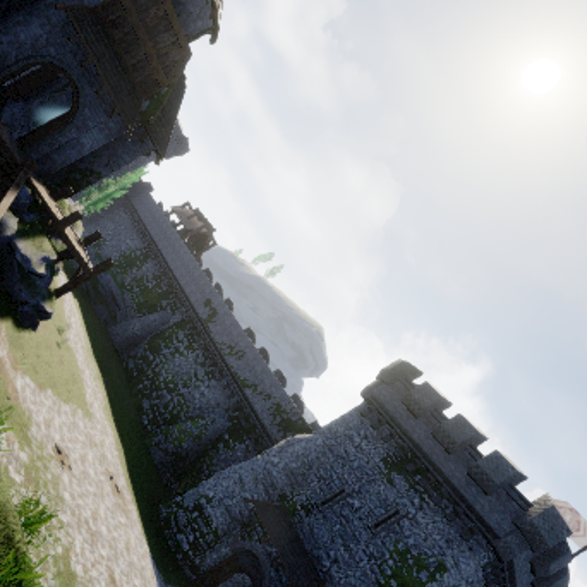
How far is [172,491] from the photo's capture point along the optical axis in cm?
3689

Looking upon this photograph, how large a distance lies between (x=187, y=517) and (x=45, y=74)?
89.6 ft

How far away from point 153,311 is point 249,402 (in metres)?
15.7

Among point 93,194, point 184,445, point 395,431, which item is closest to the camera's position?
point 395,431

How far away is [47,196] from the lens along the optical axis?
23.1 metres

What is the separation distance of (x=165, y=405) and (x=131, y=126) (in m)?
24.7

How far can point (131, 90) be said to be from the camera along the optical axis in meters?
23.4

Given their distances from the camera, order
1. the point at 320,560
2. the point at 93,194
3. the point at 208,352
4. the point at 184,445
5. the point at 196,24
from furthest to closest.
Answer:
the point at 93,194
the point at 208,352
the point at 184,445
the point at 320,560
the point at 196,24

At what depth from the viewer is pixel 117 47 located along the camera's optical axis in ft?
73.2

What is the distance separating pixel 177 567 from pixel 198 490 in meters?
4.15

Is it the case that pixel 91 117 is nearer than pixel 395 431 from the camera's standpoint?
Yes

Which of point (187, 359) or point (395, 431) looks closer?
point (395, 431)

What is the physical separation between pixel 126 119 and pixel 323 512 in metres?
22.4

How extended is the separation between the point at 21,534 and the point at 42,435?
1431 centimetres

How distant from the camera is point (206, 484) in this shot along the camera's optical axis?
32001 mm

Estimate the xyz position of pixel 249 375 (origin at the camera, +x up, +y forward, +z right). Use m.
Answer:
(-5.97, 41.47, -3.60)

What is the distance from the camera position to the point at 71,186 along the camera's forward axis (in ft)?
90.3

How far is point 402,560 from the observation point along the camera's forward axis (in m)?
28.1

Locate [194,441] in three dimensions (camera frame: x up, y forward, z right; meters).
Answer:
(-10.21, 38.18, -7.12)

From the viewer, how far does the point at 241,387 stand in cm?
4081

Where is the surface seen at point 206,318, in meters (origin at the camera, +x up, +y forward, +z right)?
(-2.06, 46.91, -7.76)

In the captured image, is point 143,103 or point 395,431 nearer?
point 143,103

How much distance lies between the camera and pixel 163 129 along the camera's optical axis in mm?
28448
